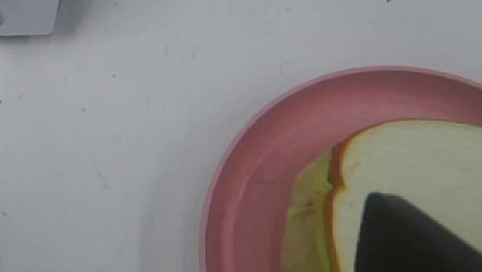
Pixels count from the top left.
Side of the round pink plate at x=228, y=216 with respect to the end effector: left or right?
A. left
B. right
B
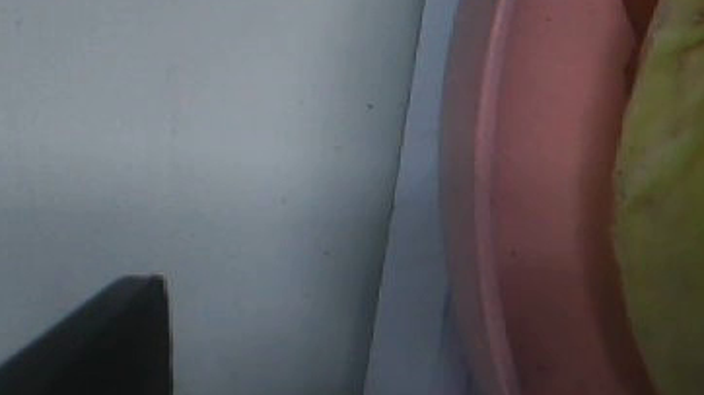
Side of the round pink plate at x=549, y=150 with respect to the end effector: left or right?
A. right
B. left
A
